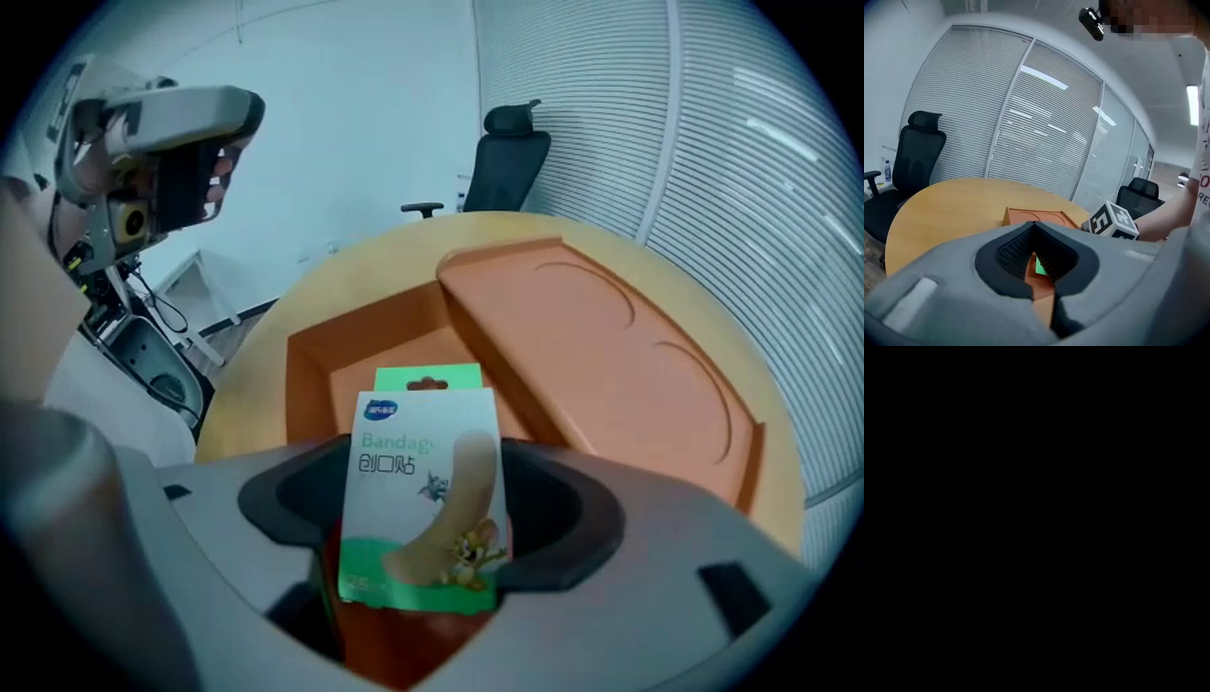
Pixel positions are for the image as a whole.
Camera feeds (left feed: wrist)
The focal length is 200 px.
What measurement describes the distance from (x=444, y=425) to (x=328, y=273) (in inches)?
12.99

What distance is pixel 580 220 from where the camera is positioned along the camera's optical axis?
0.687 m

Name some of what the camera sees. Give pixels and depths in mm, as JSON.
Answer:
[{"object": "small package", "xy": [422, 500], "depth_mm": 69}]

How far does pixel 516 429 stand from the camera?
0.401ft

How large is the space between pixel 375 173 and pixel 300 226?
2.214 ft

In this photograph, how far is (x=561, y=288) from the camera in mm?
139

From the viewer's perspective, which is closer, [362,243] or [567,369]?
[567,369]

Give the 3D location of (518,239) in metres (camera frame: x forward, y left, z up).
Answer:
(0.167, -0.078, 0.092)

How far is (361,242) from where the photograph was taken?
0.397m

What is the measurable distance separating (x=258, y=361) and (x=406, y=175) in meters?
1.623

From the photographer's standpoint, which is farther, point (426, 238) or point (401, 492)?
point (426, 238)

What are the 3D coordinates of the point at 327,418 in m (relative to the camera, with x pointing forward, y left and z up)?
(0.145, 0.083, -0.061)

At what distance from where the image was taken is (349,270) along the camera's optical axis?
12.44 inches

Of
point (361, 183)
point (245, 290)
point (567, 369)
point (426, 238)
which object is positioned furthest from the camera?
point (245, 290)

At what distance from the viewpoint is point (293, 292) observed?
0.290m

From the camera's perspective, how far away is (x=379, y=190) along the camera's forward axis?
50.04 inches

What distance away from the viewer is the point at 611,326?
111mm

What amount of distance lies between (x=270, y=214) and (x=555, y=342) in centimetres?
182.6
